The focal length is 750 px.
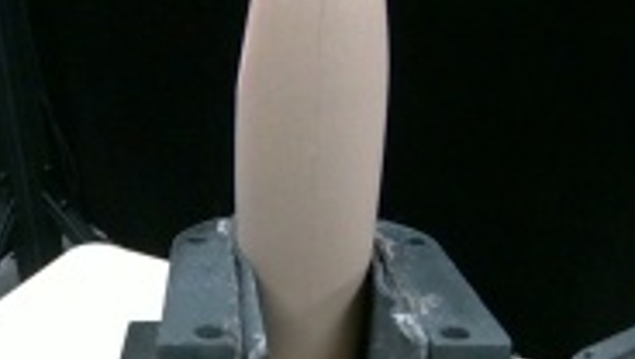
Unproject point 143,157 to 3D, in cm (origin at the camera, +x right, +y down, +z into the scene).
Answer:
(-35.2, -4.5, 148.4)

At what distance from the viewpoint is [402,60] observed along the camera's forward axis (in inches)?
48.80

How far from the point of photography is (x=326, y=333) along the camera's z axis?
0.10 metres

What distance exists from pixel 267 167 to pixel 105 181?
1.52 meters

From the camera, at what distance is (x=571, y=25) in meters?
1.14

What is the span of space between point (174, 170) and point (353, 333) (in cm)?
140.0

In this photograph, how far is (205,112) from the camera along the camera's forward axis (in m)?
1.39

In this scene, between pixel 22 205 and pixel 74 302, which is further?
pixel 22 205

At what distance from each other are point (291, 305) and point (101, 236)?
1580 millimetres

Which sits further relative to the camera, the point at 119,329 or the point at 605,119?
the point at 605,119

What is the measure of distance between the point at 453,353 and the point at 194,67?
132.7 cm

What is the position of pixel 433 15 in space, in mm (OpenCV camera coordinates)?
(173, -251, 1198)

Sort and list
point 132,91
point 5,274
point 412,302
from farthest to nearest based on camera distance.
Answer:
point 5,274, point 132,91, point 412,302

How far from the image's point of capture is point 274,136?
88 millimetres

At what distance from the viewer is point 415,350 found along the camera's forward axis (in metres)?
0.08

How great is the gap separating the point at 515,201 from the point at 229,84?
20.95 inches

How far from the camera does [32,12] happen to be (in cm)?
142.9

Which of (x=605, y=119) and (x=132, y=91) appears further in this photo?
(x=132, y=91)

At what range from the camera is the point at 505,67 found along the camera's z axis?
1193mm

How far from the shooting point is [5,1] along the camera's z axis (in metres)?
1.35

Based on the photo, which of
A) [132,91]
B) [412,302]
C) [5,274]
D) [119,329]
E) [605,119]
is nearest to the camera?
[412,302]

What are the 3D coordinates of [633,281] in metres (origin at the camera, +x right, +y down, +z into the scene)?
(0.499, 0.165, 1.243)
